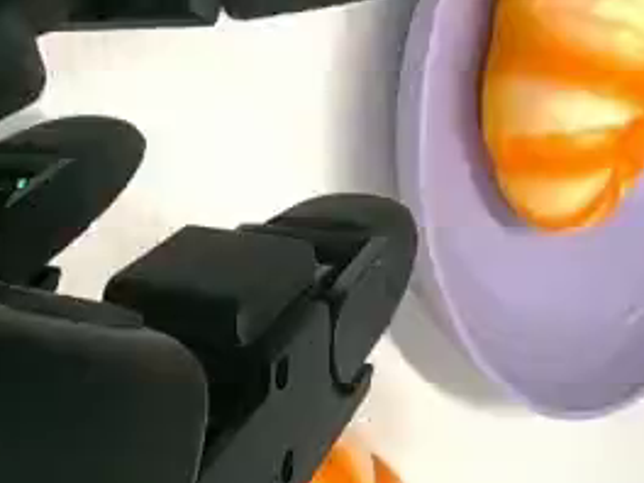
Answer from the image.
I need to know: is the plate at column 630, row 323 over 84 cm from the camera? no
